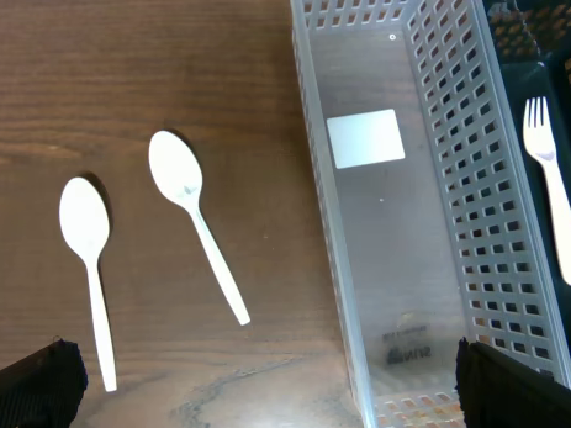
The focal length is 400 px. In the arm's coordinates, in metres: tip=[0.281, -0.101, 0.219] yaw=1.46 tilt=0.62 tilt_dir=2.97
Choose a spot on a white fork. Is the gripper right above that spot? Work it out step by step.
White fork: pixel (538, 135)
Spot straight below the gripper: (250, 311)
Offset right in the picture ≈ 0.241 m
Offset up in the picture ≈ 0.150 m
Picture right, in the arm's axes = (cos(yaw), sin(yaw)) = (cos(1.46), sin(1.46)) = (0.111, 0.994)
Picture up, in the arm's axes = (-sin(yaw), cos(yaw)) = (-0.994, 0.111)
Move = offset right × picture right + offset up × picture up = 0.241 × (0.111, 0.994) + 0.150 × (-0.994, 0.111) = (-0.122, 0.256) m
Target = tip + move = (0.281, -0.101) + (-0.122, 0.256) = (0.159, 0.155) m
Distance to move = √((-0.122)² + 0.256²) = 0.284 m
Lined up (within 0.02 m)? 0.284 ≥ 0.02, so no
